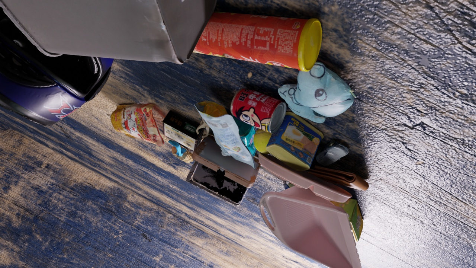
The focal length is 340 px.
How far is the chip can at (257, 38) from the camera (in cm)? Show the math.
Edges: (204, 27), (320, 47)
Physical span across the line of sight: about 17.7 cm
Apparent span = sqrt((320 - 204)^2 + (47 - 27)^2) = 118 px
Distance from the camera = focal length * physical span / apparent span = 340 * 17.7 / 118 = 51.0 cm
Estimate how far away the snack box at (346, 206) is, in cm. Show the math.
Edges: (284, 181), (359, 238)
Physical span across the line of sight: about 27.7 cm
Apparent span = sqrt((359 - 284)^2 + (238 - 181)^2) = 94 px
Distance from the camera = focal length * physical span / apparent span = 340 * 27.7 / 94 = 100.2 cm
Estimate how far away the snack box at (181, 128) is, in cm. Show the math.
Edges: (162, 121), (197, 138)
Physical span across the line of sight: about 11.1 cm
Apparent span = sqrt((197 - 162)^2 + (138 - 121)^2) = 39 px
Distance from the camera = focal length * physical span / apparent span = 340 * 11.1 / 39 = 96.8 cm
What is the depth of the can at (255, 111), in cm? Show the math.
Edges: (232, 100), (283, 119)
Physical span across the line of sight: about 10.8 cm
Apparent span = sqrt((283 - 232)^2 + (119 - 100)^2) = 54 px
Distance from the camera = focal length * physical span / apparent span = 340 * 10.8 / 54 = 68.0 cm
